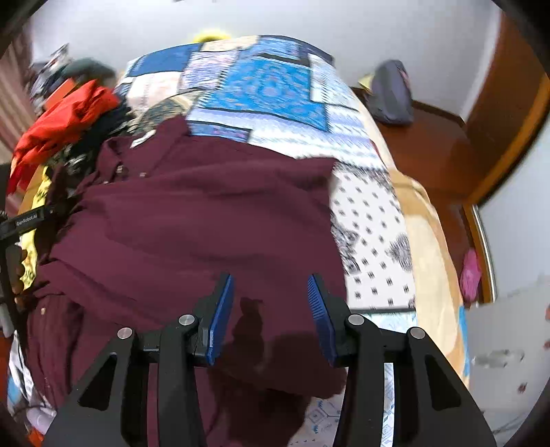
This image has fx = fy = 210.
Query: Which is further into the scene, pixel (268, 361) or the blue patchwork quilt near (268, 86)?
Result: blue patchwork quilt near (268, 86)
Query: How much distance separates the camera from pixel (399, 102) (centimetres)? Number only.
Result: 91.9
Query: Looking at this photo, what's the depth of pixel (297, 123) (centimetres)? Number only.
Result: 34.4
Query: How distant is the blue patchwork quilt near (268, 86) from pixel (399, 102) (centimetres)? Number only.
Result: 102.5
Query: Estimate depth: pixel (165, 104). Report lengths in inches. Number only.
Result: 14.3
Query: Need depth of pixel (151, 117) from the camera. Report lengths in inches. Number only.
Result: 14.6
